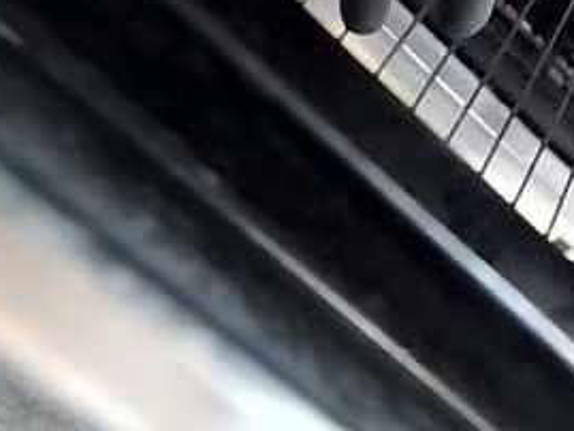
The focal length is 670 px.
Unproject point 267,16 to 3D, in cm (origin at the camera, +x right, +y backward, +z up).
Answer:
(-0.2, -6.6, 2.0)

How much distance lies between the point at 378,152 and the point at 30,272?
0.118 feet

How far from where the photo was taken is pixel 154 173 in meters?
0.06

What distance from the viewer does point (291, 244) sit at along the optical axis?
0.07m

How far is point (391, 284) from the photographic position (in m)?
0.07

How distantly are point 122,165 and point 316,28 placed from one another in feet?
0.08

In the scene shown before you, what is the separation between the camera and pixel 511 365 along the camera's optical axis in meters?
0.07

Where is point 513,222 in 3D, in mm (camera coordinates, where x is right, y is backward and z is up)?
(25, -72, -1)

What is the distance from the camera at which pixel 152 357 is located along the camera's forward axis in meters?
0.07

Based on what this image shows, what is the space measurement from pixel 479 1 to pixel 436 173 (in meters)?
0.10

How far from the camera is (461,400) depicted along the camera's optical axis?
6.9 centimetres

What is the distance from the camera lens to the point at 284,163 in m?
0.07

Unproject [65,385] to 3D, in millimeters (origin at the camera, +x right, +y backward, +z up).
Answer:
(-24, -76, -18)

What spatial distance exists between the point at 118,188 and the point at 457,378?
0.04 metres

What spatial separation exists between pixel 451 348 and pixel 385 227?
0.047 feet

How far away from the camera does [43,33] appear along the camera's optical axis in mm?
62

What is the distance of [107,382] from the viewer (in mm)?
73
